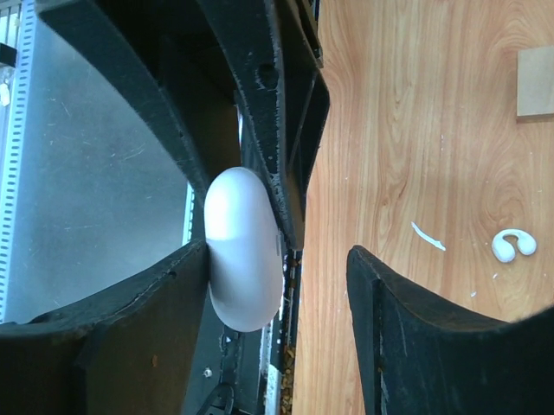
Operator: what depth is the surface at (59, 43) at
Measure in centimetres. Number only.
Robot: 55.3
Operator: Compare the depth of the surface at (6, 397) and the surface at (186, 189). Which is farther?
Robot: surface at (186, 189)
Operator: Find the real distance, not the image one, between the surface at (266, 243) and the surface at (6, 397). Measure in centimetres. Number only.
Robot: 10.1
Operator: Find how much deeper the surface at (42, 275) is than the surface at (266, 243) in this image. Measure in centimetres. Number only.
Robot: 38.5
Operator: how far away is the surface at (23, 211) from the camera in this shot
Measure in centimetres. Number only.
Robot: 56.5
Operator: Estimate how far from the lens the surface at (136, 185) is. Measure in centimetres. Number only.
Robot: 45.5
